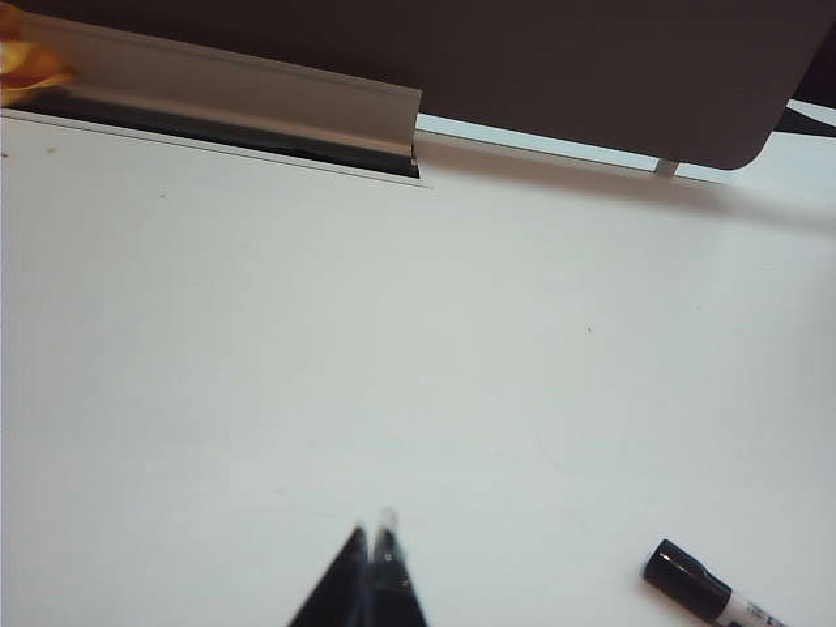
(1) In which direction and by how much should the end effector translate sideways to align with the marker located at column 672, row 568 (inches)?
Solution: That's 4.2 inches right.
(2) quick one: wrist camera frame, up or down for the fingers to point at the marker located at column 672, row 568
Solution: It has to go down to point at the marker located at column 672, row 568.
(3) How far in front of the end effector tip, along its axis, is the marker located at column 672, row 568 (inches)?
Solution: Something like 3.9 inches.
